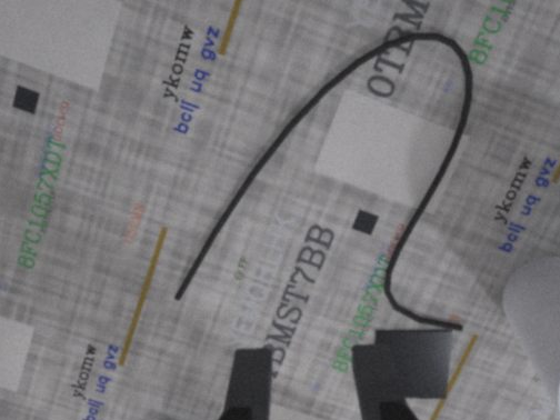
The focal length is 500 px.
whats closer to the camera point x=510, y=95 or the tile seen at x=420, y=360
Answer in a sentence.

From the camera's viewpoint, the closer of point x=510, y=95 and the tile seen at x=420, y=360 is point x=510, y=95.

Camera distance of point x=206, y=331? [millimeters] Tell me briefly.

Point x=206, y=331 has a depth from the camera of 352 millimeters.

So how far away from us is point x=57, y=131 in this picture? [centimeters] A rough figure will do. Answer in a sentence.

The estimated depth of point x=57, y=131 from the camera is 32 centimeters.

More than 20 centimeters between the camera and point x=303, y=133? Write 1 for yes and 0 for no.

1

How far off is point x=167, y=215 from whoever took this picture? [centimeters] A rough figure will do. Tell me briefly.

Along the camera's viewing axis, point x=167, y=215 is 33 centimeters out.

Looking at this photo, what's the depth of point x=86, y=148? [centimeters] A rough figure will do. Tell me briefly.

The distance between the lens and point x=86, y=148 is 32 centimeters.

